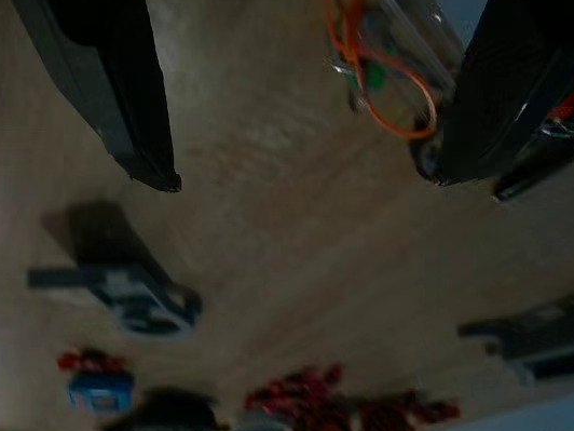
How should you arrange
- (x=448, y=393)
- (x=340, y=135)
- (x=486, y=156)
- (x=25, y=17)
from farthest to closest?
1. (x=448, y=393)
2. (x=340, y=135)
3. (x=486, y=156)
4. (x=25, y=17)

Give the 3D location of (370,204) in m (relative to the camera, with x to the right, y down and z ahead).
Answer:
(0.049, -0.006, 0.255)

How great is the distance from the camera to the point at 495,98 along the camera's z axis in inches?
3.21

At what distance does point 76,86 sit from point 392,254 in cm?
25.7

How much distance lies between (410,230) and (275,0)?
0.549 ft

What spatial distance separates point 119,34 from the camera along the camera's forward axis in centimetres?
6.9

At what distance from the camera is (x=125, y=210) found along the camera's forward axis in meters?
0.246

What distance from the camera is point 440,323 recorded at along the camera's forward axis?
38.4 centimetres

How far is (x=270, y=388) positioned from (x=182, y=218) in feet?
1.009

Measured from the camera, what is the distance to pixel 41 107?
0.191 m

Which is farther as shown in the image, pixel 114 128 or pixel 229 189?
pixel 229 189

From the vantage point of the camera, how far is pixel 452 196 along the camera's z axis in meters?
0.254

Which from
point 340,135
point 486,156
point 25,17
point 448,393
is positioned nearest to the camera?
point 25,17

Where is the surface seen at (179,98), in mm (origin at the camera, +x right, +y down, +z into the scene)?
(-48, -52, 193)

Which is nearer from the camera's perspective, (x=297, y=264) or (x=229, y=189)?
(x=229, y=189)

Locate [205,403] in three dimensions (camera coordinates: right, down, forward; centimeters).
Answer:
(-10.1, 23.3, 51.5)

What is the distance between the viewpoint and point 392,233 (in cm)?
27.9

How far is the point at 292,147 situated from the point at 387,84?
0.181ft

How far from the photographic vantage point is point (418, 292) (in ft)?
1.112

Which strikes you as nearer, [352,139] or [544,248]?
[352,139]

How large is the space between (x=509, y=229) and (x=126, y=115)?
27.4cm

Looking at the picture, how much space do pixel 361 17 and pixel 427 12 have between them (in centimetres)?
2.4

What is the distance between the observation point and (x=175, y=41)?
0.173m
